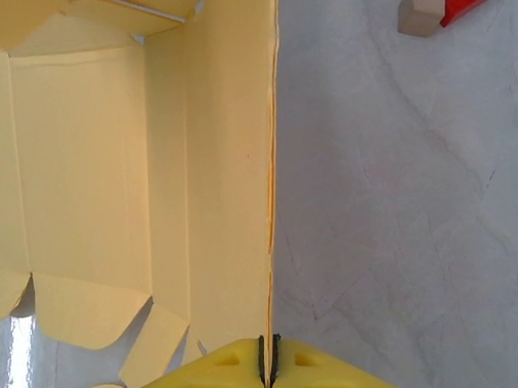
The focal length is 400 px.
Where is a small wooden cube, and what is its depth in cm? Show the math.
Location: (422, 11)
Endpoints: (399, 5), (443, 14)
Apparent size = sqrt((443 - 399)^2 + (14 - 5)^2) = 45 px
Real size: about 4.2 cm
Distance from the camera = focal length * real size / apparent size = 400 * 4.2 / 45 = 37.3 cm
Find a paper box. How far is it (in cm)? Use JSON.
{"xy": [119, 83], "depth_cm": 21.1}
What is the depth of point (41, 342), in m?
0.279
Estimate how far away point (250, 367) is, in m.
0.078
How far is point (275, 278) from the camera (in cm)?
31.0
